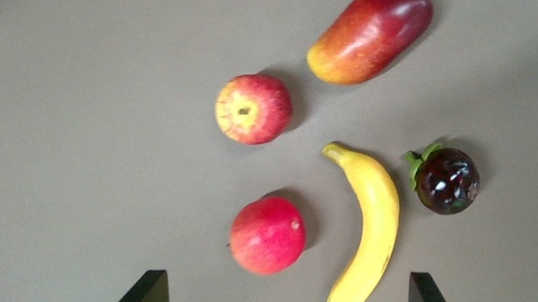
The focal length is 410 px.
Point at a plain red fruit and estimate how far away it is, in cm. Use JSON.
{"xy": [269, 237], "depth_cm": 39.6}
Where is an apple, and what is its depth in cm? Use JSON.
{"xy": [253, 109], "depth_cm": 37.6}
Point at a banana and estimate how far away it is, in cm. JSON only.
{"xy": [367, 230], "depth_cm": 40.1}
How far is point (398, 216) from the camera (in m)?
0.406
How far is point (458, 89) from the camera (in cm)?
39.0
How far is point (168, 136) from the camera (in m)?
0.475
